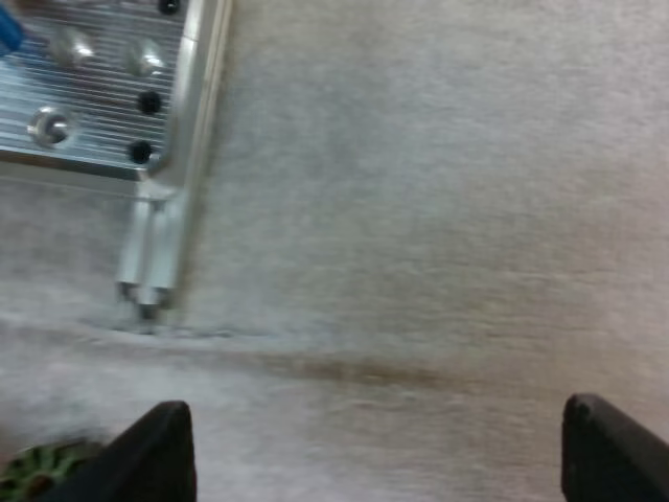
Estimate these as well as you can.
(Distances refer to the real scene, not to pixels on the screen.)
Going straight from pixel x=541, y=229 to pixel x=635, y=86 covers 0.094 meters.
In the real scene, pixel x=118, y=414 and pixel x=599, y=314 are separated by 0.235 meters, point to point.
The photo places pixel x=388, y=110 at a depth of 0.329 meters.
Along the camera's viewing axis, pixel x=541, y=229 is 0.321 meters out.
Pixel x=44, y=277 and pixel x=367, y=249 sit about 0.156 meters from each other.
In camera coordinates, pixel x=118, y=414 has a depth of 0.298 meters.
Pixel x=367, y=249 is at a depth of 0.316 meters.
